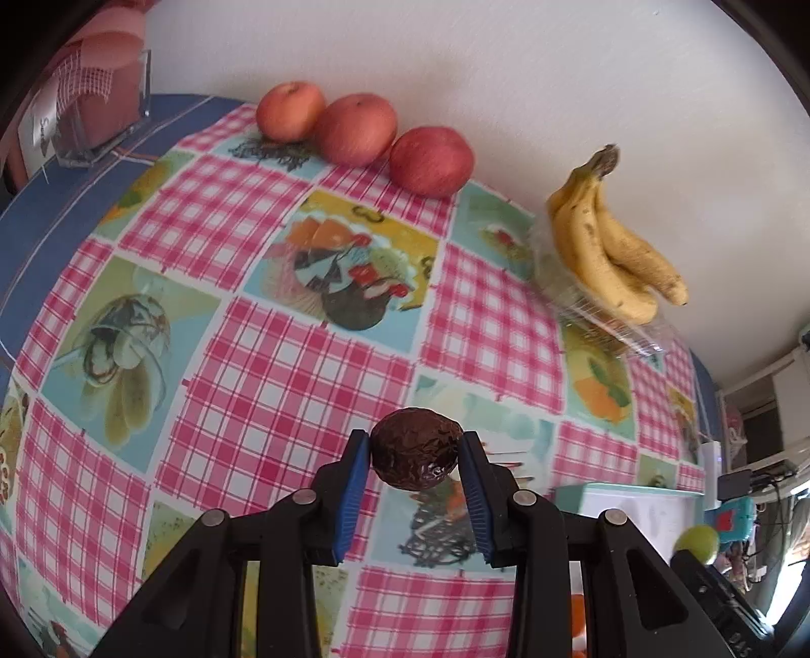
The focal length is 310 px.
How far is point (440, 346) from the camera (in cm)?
20.7
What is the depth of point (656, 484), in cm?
24.4
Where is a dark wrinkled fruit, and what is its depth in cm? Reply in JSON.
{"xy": [414, 444], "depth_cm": 11.2}
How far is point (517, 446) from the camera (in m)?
0.202
